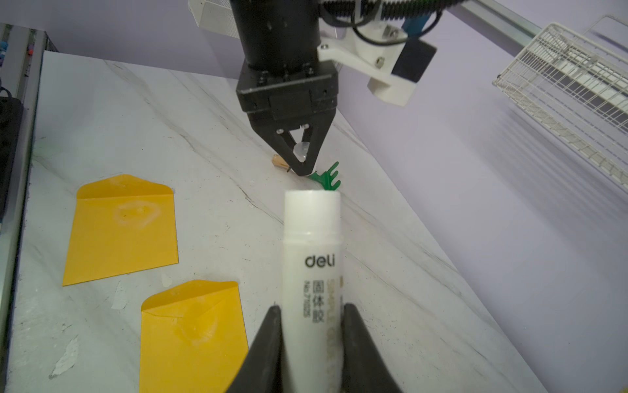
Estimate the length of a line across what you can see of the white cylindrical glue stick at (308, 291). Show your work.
Physical size ≈ 2.1 cm
Edge pixels: (282, 291), (340, 291)
Apparent size = 340 - 282 = 58 px
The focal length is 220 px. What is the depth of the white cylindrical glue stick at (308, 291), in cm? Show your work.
Depth = focal length × physical size / apparent size = 220 × 2.1 / 58 = 8.0 cm
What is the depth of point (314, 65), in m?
0.151
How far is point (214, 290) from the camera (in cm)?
29.9
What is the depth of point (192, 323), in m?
0.271
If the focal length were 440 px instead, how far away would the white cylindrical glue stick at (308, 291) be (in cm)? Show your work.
Depth = focal length × physical size / apparent size = 440 × 2.1 / 58 = 15.9 cm
